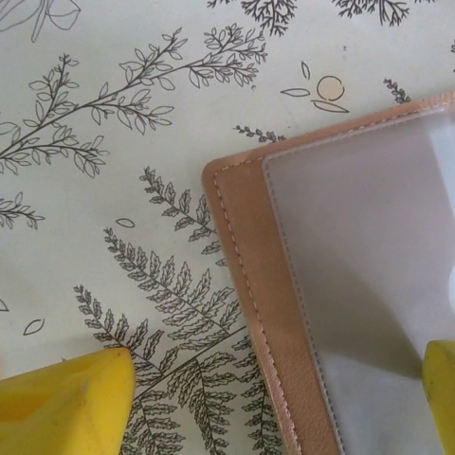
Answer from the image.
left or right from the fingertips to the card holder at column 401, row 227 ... right
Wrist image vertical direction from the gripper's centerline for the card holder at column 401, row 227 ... up
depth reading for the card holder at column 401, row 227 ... 4.0 inches
